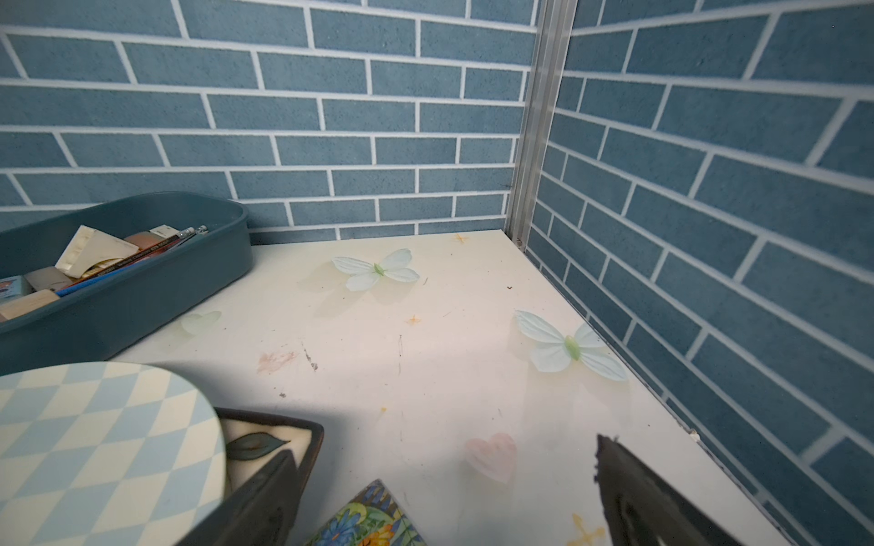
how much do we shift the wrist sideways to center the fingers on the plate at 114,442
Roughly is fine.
left 19 centimeters
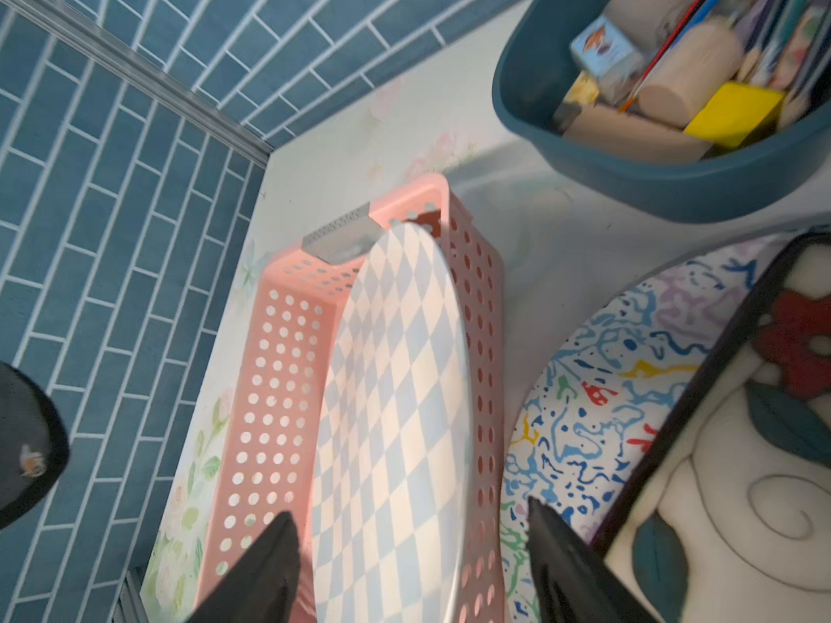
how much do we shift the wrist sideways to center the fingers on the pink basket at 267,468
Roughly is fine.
left 12 centimeters
